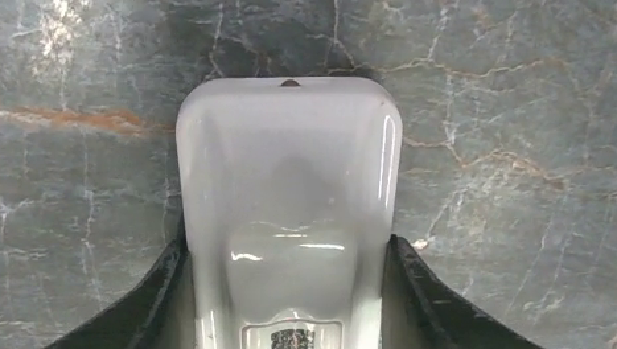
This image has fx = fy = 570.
- What is the depth value of the white remote at pixel 287,205? Roughly is fine. Tell me briefly.
- 0.12 m.
- What is the depth value of pixel 584,134? Roughly is fine. Tell me briefly.
- 0.15 m.
- What is the depth value of pixel 611,11? Roughly is fine. Tell me briefly.
- 0.13 m.
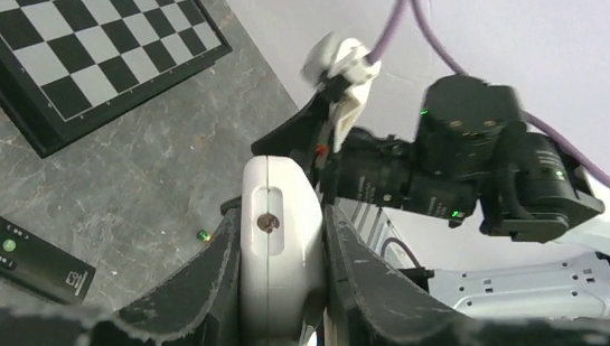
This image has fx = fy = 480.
- What is the depth value of pixel 429,55? Roughly is fine. Tell me briefly.
- 0.76 m.
- What is the depth value of pixel 401,131? Roughly is fine. Tell me briefly.
- 0.83 m.
- What is the depth value of pixel 288,142? Roughly is fine. Tell me briefly.
- 0.43 m.
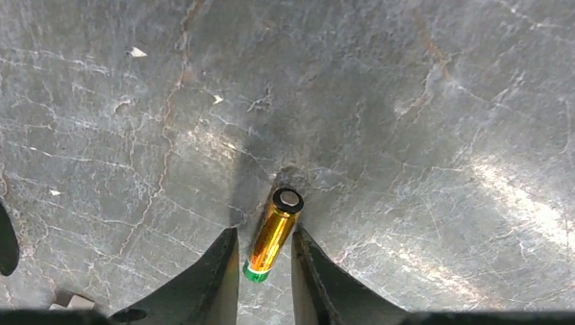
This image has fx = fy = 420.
- What is the depth value of the brownish-gold battery at pixel 275,232? Roughly is fine. Tell me briefly.
- 0.14 m.
- What is the depth value of pixel 306,101? Roughly is fine. Tell me briefly.
- 0.11 m.
- What is the depth value of pixel 197,20? Roughly is fine. Tell me briefly.
- 0.10 m.
